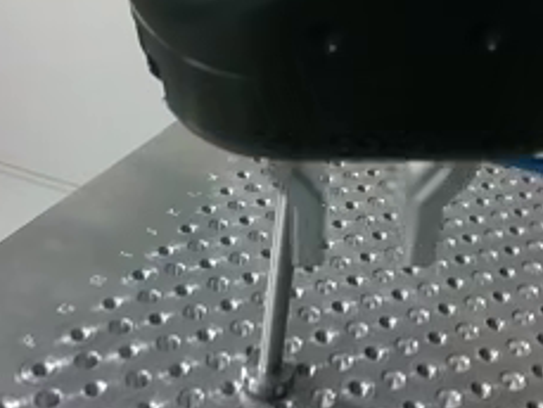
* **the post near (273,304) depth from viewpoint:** 0.23 m.
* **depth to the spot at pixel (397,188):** 0.38 m.
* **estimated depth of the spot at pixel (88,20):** 1.41 m.
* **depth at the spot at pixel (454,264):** 0.32 m.
